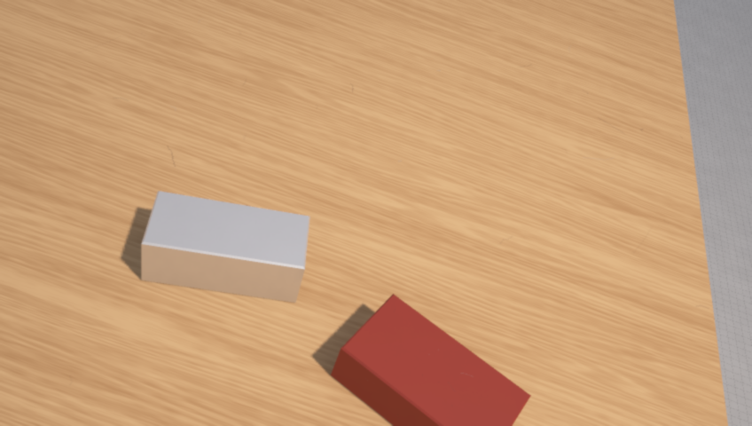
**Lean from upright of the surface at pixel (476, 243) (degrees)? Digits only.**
90

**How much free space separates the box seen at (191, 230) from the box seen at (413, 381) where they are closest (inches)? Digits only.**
1.4

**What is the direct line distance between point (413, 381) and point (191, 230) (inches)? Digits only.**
4.7

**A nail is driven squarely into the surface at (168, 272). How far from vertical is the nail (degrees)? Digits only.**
90

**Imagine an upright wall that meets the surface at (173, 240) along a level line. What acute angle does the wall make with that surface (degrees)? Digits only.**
90

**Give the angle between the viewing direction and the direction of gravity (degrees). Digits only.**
45

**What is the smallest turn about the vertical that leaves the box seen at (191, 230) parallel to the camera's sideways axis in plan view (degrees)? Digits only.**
0

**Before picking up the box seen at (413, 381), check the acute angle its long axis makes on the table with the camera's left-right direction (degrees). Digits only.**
36

